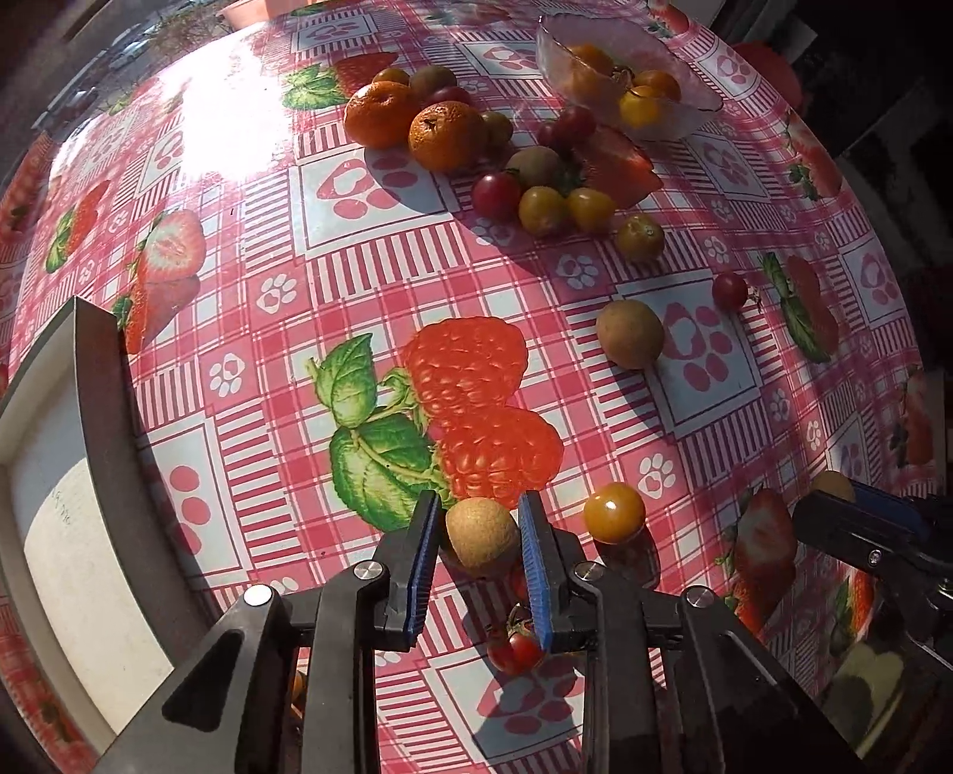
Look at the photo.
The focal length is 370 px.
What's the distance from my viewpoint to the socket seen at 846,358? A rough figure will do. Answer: I don't see any socket in this image.
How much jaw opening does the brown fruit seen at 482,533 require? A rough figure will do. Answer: 20 mm
